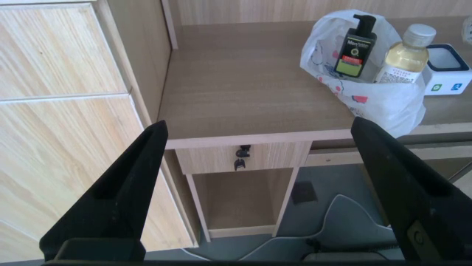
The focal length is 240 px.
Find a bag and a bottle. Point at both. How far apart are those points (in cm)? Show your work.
Bag: at (387, 103), depth: about 41.8 cm
Bottle: at (407, 56), depth: about 39.5 cm
Gap across the image: about 7.6 cm
Depth gap = 41.8 - 39.5 = 2.3 cm
Distance = sqrt(gap across the image^2 + depth gap^2) = sqrt(7.6^2 + 2.3^2) = 7.9 cm
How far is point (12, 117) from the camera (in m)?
0.386
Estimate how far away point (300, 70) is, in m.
0.603
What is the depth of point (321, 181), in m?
1.189
